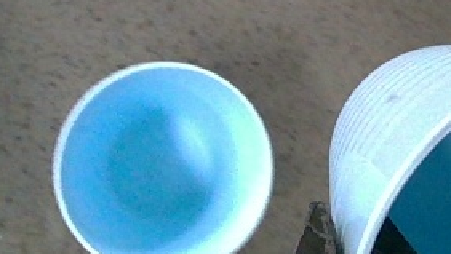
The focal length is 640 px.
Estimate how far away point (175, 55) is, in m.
0.311
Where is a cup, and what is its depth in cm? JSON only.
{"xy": [165, 155], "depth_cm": 29.4}
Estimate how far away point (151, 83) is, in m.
0.242
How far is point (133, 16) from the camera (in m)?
0.307
